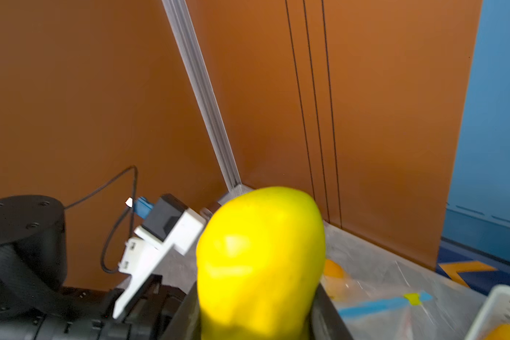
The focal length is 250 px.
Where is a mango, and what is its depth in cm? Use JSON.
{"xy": [262, 248], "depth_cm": 7.2}
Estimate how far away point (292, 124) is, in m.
0.588
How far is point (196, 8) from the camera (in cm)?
62.1
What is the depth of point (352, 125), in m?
0.482
